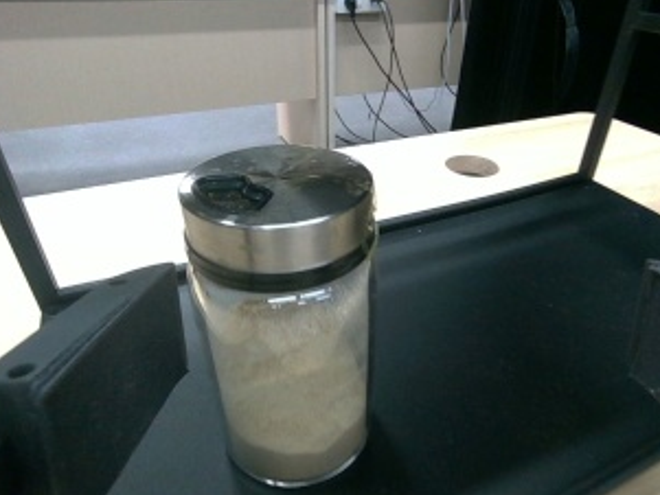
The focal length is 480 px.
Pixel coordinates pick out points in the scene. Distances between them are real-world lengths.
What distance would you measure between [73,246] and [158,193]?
0.311 ft

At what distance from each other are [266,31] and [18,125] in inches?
32.36

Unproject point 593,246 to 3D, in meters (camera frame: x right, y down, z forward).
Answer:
(0.196, -0.001, 0.338)

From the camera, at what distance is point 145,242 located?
366 millimetres

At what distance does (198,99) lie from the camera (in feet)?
5.367

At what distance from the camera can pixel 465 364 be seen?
0.245m

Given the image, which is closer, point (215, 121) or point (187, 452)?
point (187, 452)

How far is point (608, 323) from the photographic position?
0.269 metres

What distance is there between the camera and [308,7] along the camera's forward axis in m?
1.570

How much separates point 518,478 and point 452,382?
0.055m

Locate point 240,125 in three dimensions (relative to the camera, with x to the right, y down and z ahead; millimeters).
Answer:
(-385, -529, 2102)

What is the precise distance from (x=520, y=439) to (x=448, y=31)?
1.794 meters

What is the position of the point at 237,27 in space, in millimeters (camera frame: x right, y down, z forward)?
(-293, -710, 1550)

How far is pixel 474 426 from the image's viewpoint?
21.3 centimetres

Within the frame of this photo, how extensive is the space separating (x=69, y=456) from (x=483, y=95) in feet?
4.853

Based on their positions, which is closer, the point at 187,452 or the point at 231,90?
the point at 187,452

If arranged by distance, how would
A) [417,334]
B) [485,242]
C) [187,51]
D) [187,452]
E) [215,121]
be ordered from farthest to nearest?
1. [215,121]
2. [187,51]
3. [485,242]
4. [417,334]
5. [187,452]

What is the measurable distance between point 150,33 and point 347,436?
1.600 metres

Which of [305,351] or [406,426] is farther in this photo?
[406,426]

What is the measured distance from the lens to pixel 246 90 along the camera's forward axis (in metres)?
1.658

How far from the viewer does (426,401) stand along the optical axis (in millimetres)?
226

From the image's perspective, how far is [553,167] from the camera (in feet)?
1.581

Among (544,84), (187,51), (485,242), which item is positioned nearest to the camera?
(485,242)
